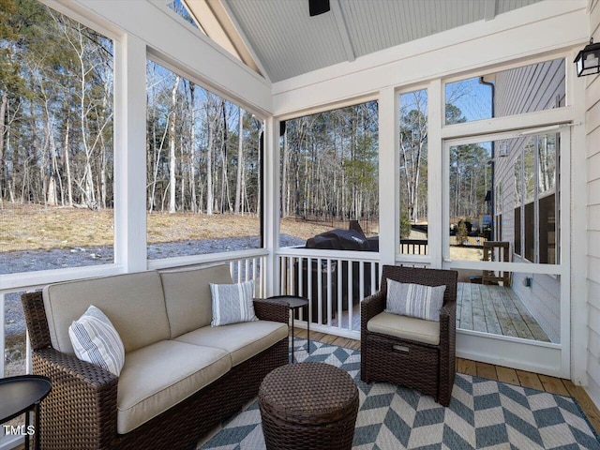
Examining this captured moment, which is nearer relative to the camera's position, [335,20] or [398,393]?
[398,393]

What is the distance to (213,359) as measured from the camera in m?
1.90

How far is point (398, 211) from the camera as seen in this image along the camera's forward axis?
3340 mm

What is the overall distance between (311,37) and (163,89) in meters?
1.81

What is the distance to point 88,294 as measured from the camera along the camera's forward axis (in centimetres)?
192

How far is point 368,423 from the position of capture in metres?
2.07

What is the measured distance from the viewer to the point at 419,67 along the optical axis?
314 centimetres

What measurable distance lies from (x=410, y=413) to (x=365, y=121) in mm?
2932

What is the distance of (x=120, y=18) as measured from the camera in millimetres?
2338

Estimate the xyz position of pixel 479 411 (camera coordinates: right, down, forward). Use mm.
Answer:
(1293, 1340, 2182)

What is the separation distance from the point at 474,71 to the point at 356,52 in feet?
4.14

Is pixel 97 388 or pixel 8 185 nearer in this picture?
pixel 97 388

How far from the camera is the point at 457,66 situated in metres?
2.96

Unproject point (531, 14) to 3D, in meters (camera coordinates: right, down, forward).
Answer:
(2.02, -1.84, 2.65)

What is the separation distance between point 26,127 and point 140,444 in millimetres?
2017

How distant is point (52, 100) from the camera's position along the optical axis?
2068 mm

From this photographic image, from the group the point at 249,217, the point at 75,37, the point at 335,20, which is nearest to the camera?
the point at 75,37

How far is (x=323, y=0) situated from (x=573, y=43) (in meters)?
2.24

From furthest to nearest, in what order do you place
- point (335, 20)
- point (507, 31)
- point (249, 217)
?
point (249, 217) > point (335, 20) > point (507, 31)

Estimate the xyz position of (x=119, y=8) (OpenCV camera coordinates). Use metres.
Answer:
(-1.39, -1.67, 2.34)

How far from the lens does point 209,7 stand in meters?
3.35

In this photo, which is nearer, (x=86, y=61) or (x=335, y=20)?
(x=86, y=61)

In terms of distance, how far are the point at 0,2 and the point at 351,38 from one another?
2.92 metres
